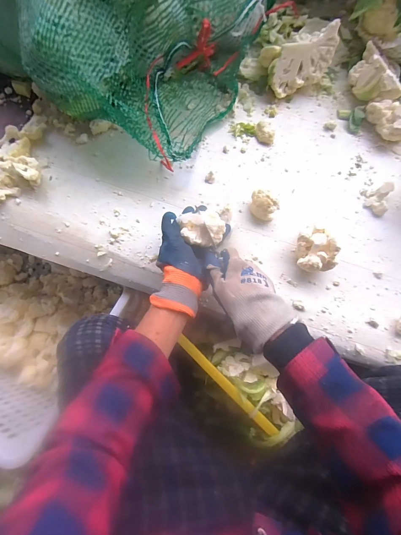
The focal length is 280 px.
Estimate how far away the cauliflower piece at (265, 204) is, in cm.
48.0
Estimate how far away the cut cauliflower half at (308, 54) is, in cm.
52.4
